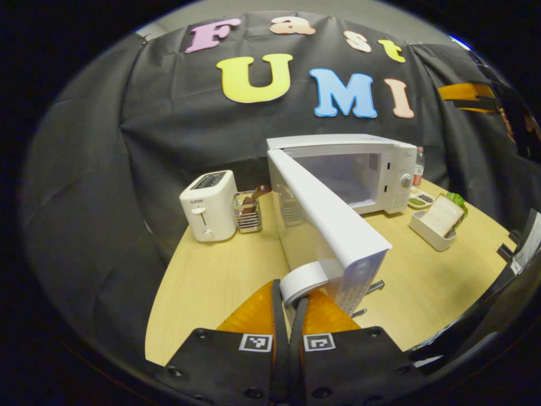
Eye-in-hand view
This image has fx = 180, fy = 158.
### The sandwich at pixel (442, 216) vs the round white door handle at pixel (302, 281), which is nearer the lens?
The round white door handle is nearer.

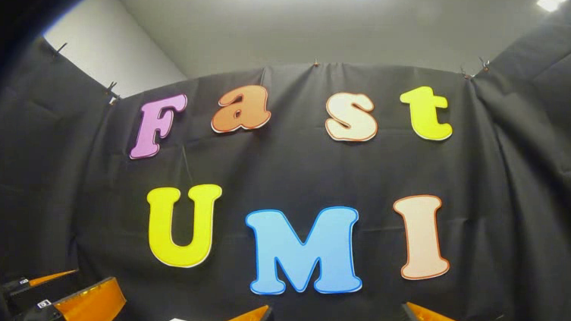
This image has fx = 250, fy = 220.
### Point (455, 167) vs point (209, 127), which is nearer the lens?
Point (455, 167) is nearer.

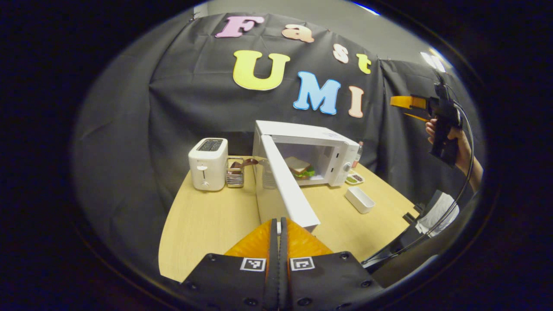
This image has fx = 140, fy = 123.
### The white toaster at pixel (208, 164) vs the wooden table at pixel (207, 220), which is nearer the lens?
The wooden table is nearer.

